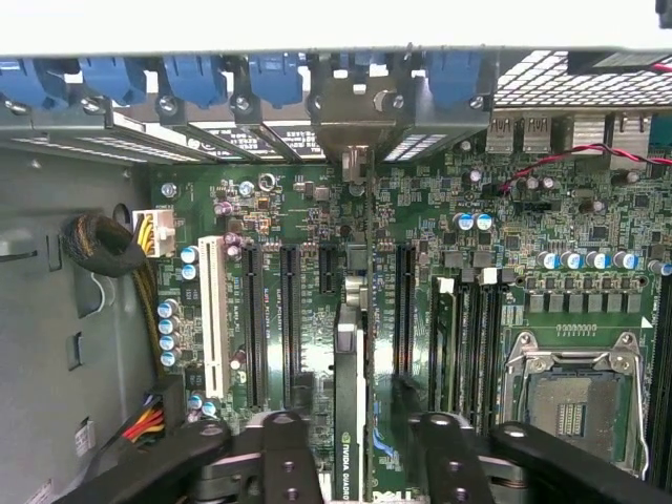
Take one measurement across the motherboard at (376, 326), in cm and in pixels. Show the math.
Physical span ≈ 27.1 cm
Edge pixels: (161, 339), (658, 310)
Apparent span = √((658 - 161)² + (339 - 310)²) = 498 px
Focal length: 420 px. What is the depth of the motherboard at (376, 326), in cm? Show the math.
Distance = focal length × physical span / apparent span = 420 × 27.1 / 498 = 22.9 cm
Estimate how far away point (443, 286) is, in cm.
20.4
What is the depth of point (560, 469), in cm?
8.5
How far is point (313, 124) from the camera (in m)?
0.112
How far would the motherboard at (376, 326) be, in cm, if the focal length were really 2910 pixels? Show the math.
Distance = focal length × physical span / apparent span = 2910 × 27.1 / 498 = 158.4 cm
